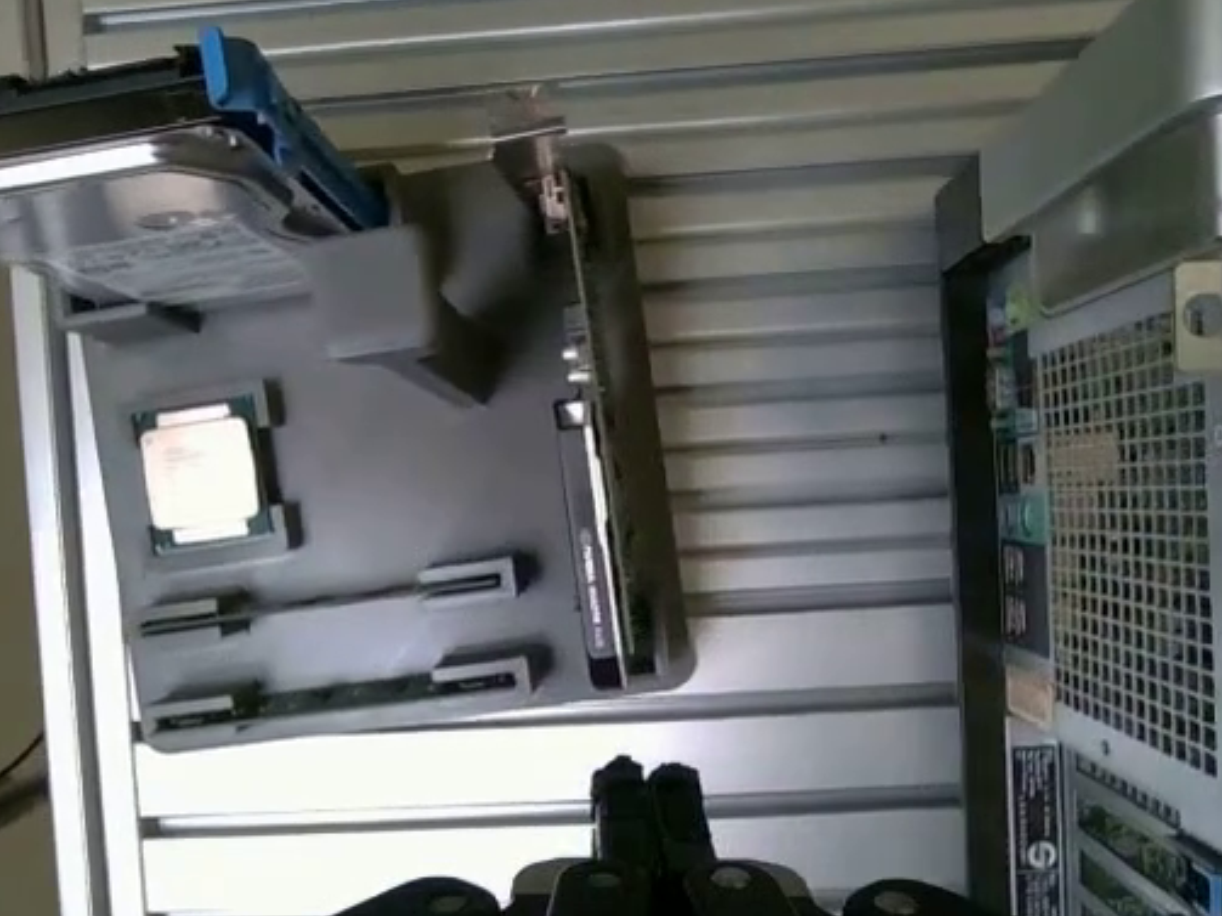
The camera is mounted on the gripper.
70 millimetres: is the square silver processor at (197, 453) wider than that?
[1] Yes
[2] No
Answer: [2] No
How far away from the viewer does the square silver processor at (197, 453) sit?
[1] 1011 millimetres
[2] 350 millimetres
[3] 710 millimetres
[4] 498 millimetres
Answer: [2] 350 millimetres
